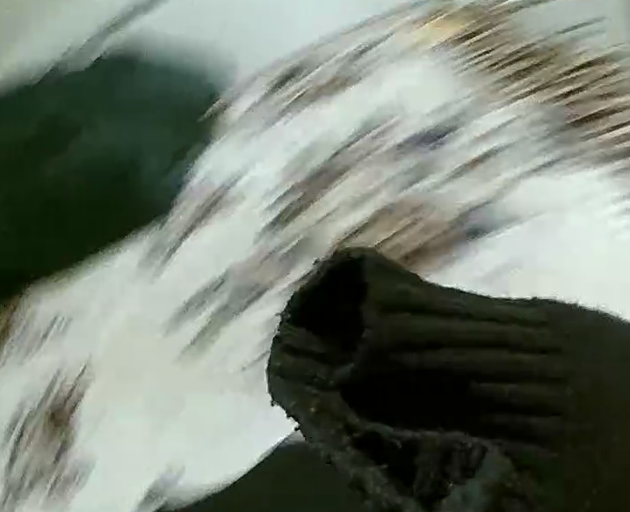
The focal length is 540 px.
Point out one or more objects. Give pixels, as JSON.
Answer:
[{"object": "bedspread", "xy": [86, 405]}]

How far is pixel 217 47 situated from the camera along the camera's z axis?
1.740m

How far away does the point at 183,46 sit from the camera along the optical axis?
1722 millimetres

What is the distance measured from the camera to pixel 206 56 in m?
1.750

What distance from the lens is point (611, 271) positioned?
0.366 meters

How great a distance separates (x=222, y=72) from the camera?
5.867ft

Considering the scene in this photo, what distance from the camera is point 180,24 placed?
5.525ft
